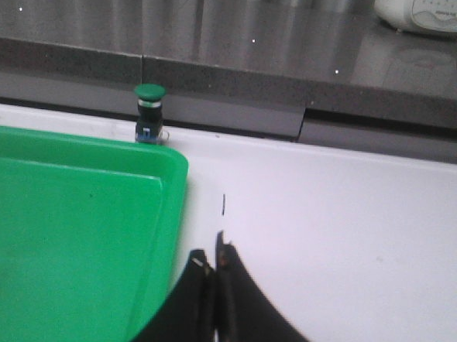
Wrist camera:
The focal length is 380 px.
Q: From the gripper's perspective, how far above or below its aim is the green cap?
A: Looks like 0.2 centimetres up.
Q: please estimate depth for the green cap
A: It's about 44.8 centimetres away.
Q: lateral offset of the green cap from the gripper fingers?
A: Estimate: 7.4 centimetres left.
